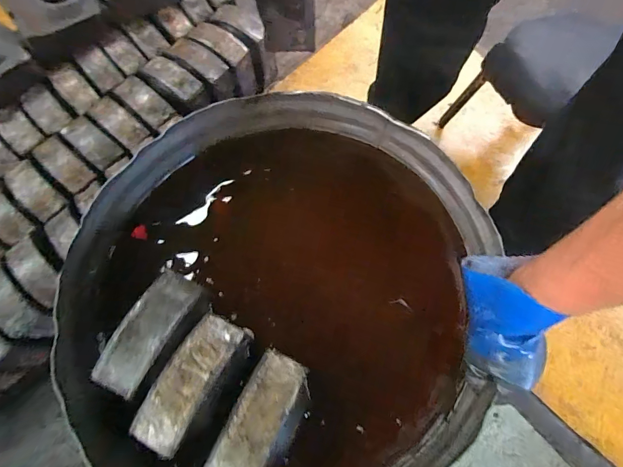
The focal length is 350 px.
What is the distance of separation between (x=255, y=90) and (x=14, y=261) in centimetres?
70.5

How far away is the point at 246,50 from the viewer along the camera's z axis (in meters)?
0.91

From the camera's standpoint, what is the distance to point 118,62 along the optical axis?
0.87 m

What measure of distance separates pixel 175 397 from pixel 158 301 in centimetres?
11.8

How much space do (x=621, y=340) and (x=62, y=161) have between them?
1.38 meters

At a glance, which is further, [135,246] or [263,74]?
[263,74]

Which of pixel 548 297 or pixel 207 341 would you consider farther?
pixel 207 341

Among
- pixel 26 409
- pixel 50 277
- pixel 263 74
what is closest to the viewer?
pixel 50 277

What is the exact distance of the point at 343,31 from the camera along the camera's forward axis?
3.681 feet

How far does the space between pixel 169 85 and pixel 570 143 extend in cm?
83.6

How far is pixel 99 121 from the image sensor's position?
32.77 inches

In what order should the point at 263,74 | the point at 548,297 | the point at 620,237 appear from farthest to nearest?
the point at 263,74 > the point at 548,297 > the point at 620,237

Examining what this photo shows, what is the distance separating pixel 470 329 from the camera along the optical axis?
1.372 ft

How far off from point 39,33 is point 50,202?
16.35 inches

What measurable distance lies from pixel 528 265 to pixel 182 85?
817 mm

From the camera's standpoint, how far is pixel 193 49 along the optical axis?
880 mm

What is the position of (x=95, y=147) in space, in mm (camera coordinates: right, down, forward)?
(-483, -194, 794)

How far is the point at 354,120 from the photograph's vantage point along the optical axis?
1.815 ft

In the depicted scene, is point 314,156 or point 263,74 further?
point 263,74

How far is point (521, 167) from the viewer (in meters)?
0.71

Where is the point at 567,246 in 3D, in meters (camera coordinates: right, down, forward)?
(0.219, 0.011, 0.292)

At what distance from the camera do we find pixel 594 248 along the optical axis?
254mm

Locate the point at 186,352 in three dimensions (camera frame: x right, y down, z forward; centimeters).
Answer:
(-15.2, 14.4, 42.5)
